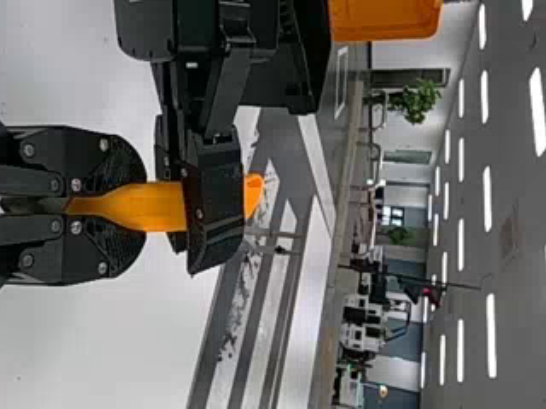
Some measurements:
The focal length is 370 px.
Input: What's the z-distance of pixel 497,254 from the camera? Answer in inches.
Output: 237.1
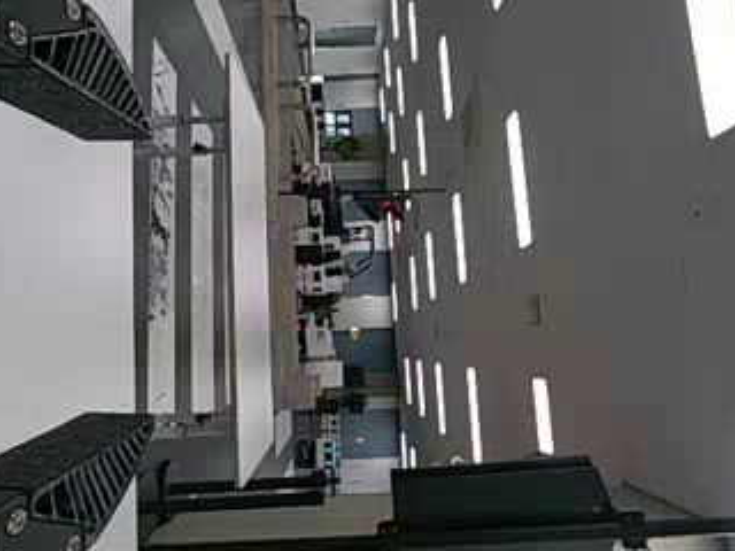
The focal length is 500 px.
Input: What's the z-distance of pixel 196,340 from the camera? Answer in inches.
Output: 132.1
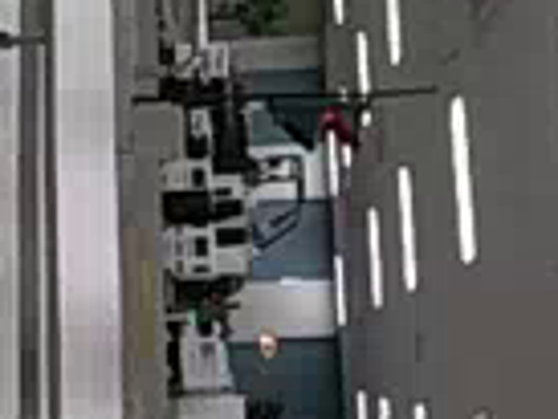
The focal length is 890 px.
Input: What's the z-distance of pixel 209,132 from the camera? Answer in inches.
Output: 389.3
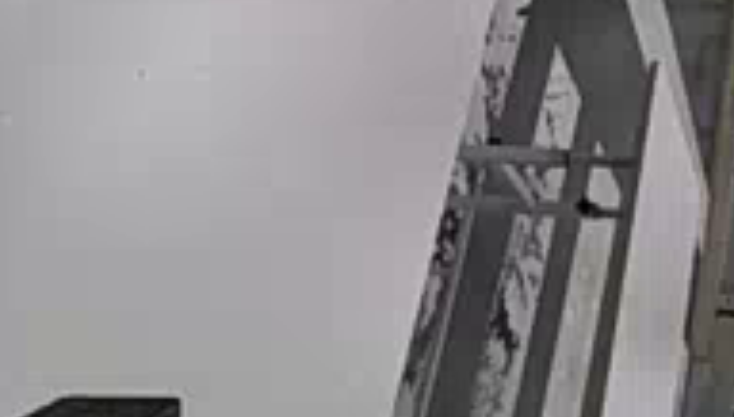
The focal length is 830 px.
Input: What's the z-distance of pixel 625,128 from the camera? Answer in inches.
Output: 163.7
